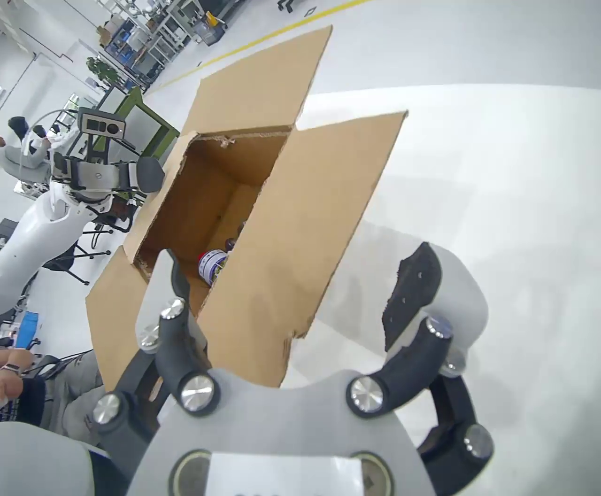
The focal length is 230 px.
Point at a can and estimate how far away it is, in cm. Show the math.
Location: (211, 262)
Endpoints: (201, 277), (219, 249)
Span in pixels = √((219 − 201)² + (277 − 249)²) = 33 px
True span ≈ 5.8 cm
Distance = focal length × true span / span in pixels = 230 × 5.8 / 33 = 40.4 cm
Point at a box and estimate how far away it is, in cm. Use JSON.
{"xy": [295, 209], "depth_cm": 16.0}
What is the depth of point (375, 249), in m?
0.294
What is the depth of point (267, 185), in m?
0.200
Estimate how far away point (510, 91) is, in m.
0.253
